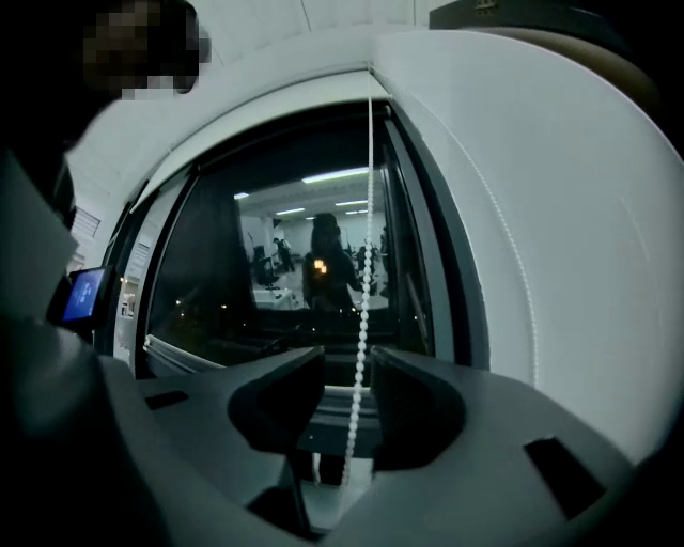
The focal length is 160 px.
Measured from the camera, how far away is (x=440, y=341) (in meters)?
0.20

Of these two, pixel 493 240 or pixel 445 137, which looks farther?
pixel 445 137

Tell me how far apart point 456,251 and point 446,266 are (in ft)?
0.10

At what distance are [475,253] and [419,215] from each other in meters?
0.12

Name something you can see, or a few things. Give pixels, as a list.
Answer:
- chain [364,288]

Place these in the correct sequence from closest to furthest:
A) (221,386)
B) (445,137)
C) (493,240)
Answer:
(221,386) → (493,240) → (445,137)

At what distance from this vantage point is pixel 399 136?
0.35 meters

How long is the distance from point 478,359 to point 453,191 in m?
0.26

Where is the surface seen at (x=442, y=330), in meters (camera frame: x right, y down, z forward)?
(0.142, 0.084, 0.202)

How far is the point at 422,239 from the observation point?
0.824 ft

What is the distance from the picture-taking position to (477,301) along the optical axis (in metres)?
0.18

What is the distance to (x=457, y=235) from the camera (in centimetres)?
21.3

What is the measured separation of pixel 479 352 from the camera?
0.523ft

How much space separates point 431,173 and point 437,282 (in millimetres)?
212

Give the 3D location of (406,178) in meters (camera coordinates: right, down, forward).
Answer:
(0.132, -0.193, 0.297)

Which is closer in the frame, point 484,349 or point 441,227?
point 484,349

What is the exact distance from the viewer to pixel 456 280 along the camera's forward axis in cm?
20.6

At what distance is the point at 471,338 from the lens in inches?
6.64
